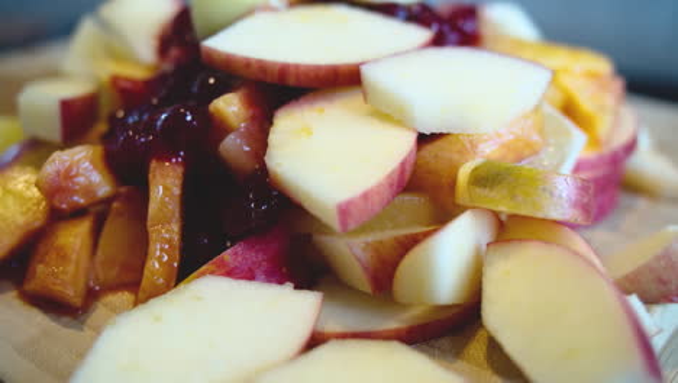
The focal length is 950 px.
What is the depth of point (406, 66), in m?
0.207
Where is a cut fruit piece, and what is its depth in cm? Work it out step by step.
Pixel: (454, 89)
Endpoints: (362, 86), (545, 90)
Span in pixels = sqrt((545 - 362)**2 + (90 - 86)**2) = 183 px
Real span ~ 3.9 cm
Depth = focal length * real span / span in pixels = 950 * 3.9 / 183 = 20.2 cm
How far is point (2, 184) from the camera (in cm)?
21.6
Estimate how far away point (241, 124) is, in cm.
21.0
